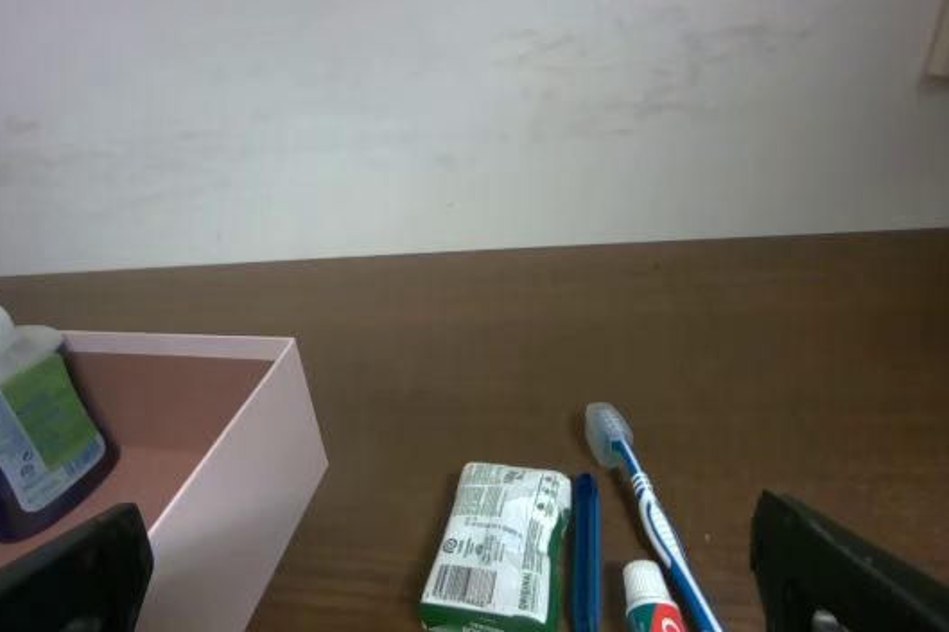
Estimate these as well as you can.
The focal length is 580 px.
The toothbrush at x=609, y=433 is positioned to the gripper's right.
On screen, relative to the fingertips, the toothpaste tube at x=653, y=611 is lower.
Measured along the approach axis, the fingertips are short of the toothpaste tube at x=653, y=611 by 9.0 centimetres.
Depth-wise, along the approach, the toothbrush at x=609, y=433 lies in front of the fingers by 19.9 centimetres.
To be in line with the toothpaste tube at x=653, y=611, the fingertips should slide 8.9 centimetres to the right.
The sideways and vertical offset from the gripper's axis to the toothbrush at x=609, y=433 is 10.0 centimetres to the right and 12.1 centimetres down.
